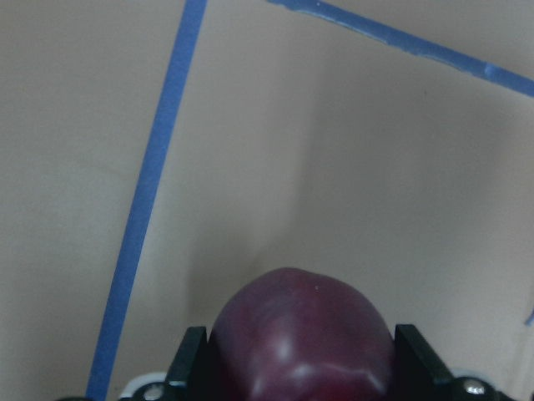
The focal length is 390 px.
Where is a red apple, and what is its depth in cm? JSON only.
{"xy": [297, 337], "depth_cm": 12.2}
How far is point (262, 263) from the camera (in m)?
0.206
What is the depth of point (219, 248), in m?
0.202
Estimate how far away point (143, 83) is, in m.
0.190
